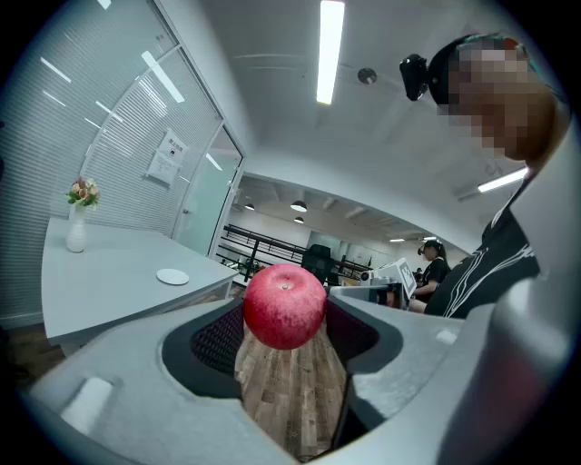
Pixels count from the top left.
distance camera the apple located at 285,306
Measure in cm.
around 8.1 centimeters
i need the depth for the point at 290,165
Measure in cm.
around 252.2 centimeters
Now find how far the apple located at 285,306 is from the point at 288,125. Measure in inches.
around 135.9 inches
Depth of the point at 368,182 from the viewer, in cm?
around 244.6 centimeters
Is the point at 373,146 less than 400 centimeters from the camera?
yes
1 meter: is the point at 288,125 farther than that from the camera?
yes
